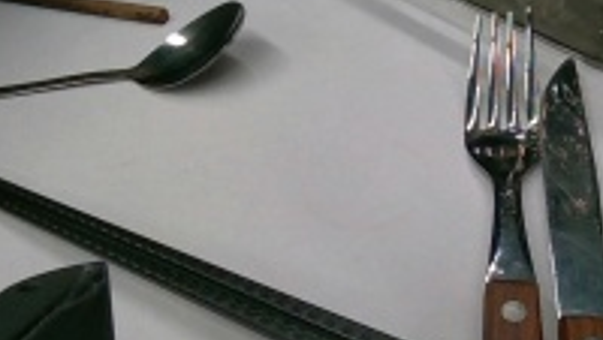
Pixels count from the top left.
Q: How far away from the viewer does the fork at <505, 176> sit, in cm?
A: 18.8
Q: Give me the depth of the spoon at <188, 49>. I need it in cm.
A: 24.9
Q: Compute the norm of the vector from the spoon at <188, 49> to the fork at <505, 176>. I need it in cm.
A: 12.6
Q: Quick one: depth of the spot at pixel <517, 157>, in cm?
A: 19.2
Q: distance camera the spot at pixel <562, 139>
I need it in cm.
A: 19.3
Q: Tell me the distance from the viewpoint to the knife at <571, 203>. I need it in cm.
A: 17.5
